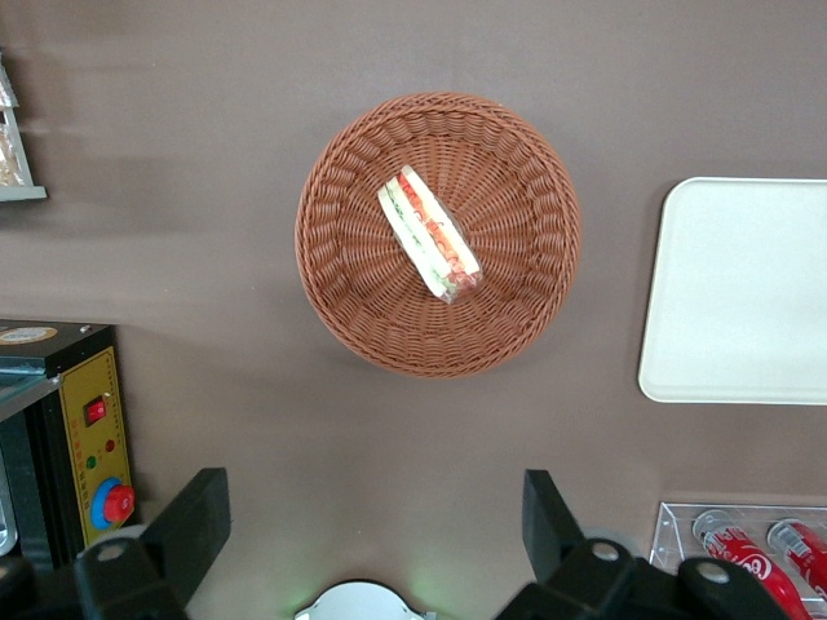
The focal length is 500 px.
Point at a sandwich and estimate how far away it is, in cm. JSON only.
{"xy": [429, 233], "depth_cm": 47.4}
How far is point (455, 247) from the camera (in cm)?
46.0
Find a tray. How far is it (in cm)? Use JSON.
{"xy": [743, 291], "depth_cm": 57.9}
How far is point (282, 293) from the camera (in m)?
0.59
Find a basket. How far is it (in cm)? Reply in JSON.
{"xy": [517, 304], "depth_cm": 56.6}
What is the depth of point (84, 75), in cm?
52.8
